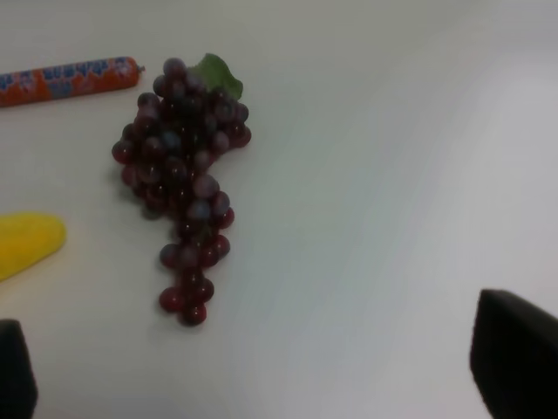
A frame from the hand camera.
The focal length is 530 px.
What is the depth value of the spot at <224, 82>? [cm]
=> Close to 46.7 cm.
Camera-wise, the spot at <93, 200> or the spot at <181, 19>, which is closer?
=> The nearer one is the spot at <93, 200>.
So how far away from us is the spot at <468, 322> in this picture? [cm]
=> 36.7 cm.
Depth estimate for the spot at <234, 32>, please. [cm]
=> Approximately 52.1 cm.
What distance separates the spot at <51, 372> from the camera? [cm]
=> Roughly 35.7 cm from the viewpoint.
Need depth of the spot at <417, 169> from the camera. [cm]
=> Depth: 43.4 cm.
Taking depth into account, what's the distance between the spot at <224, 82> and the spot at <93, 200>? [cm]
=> Roughly 14.9 cm.
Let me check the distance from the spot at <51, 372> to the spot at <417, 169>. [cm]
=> About 30.7 cm.
